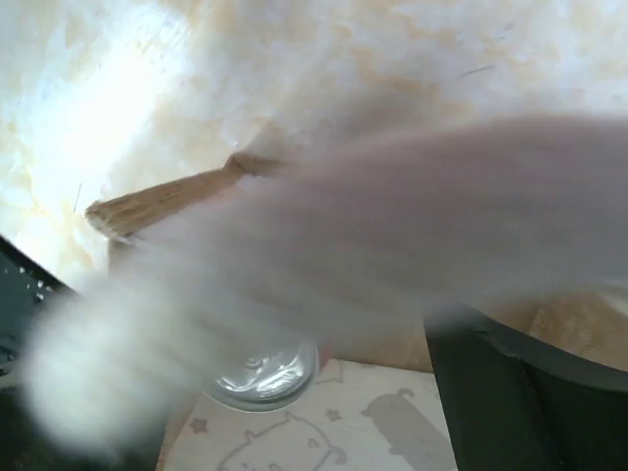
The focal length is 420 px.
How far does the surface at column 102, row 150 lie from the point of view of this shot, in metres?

The camera is 0.269 metres from the surface at column 102, row 150.

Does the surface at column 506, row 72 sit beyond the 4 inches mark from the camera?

Yes

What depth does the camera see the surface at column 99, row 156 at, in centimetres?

Estimated at 27.0 centimetres.

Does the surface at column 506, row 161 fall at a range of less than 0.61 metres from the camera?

Yes

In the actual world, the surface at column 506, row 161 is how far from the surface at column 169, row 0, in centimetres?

My estimate is 22.5 centimetres.

